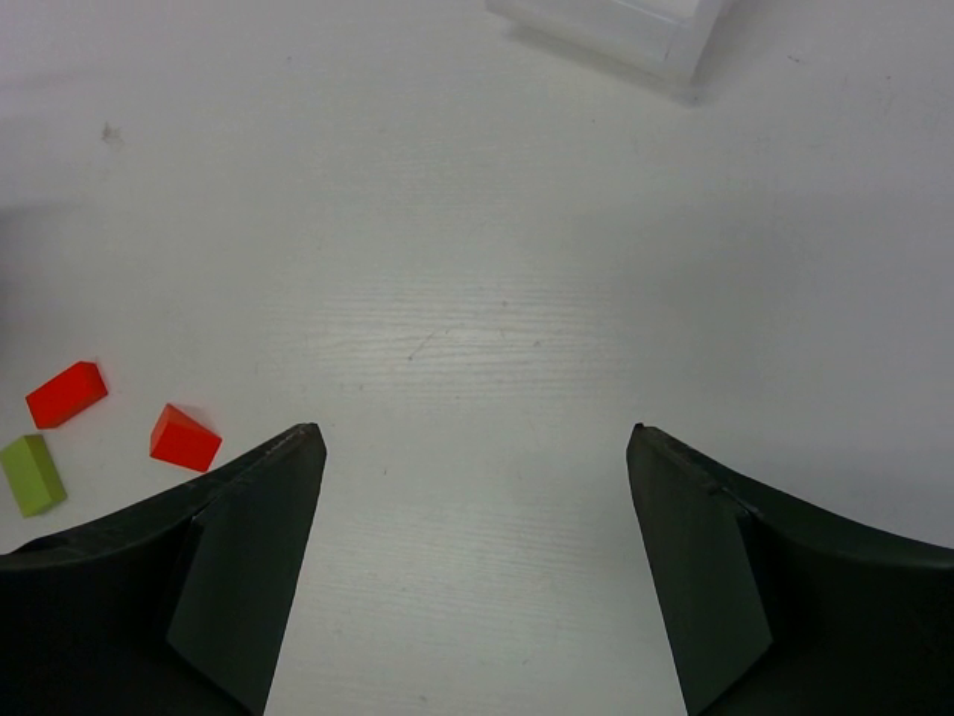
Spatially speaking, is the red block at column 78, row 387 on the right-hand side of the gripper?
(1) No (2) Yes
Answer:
1
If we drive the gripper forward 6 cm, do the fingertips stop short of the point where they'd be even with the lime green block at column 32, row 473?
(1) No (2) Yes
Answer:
2
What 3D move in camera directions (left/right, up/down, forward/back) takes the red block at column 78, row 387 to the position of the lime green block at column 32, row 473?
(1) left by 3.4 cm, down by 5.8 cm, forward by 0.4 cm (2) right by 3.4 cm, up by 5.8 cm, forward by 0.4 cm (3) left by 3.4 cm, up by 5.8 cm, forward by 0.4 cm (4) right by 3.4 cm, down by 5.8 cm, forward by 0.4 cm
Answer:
1
